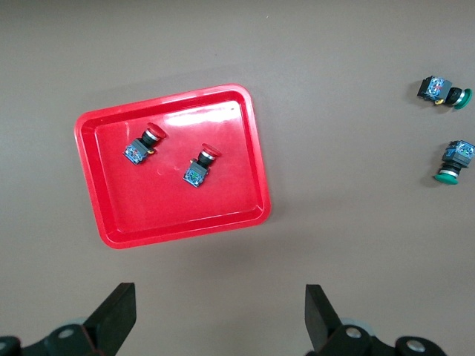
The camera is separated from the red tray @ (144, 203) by 57.0 centimeters.
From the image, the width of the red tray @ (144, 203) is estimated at 33.3 centimeters.
